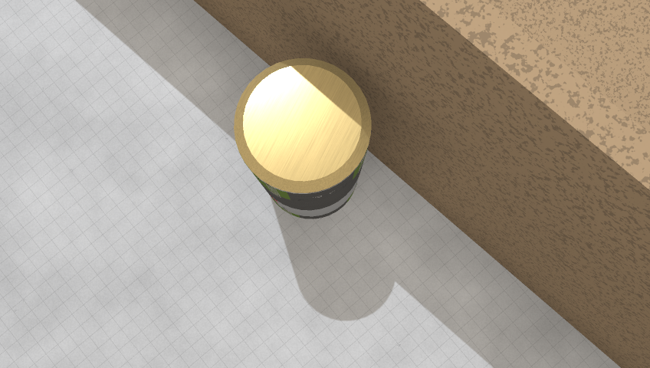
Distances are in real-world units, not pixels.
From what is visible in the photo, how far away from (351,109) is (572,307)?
0.545 feet

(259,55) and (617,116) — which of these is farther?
(259,55)

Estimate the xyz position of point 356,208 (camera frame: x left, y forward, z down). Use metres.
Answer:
(-0.018, 0.389, 0.014)

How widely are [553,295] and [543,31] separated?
0.505 ft

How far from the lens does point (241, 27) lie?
0.37 meters

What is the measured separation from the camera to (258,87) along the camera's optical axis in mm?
260

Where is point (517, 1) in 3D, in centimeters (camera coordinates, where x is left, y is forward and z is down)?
(-11.3, 40.1, -10.7)

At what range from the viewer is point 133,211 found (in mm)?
389

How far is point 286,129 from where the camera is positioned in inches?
10.16

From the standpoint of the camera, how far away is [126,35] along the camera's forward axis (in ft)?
1.32

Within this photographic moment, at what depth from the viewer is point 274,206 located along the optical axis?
0.39 m

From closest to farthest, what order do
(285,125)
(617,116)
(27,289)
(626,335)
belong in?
(617,116), (285,125), (626,335), (27,289)

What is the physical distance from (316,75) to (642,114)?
227 millimetres

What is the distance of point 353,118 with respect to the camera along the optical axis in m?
0.26

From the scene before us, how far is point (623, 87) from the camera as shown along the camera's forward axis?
0.39 metres

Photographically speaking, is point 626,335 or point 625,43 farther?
point 625,43

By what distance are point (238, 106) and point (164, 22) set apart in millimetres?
167
